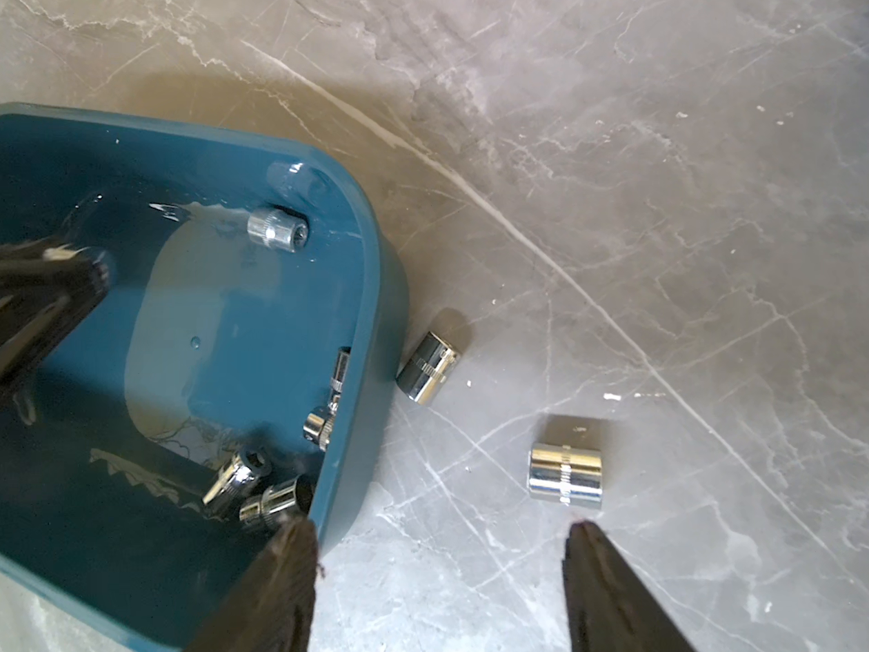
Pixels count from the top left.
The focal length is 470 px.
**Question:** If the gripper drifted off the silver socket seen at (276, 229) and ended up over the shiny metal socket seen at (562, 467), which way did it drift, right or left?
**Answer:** right

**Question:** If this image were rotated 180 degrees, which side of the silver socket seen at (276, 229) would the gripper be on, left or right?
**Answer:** left

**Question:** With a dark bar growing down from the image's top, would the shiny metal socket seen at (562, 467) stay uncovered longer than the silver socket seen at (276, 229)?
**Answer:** yes

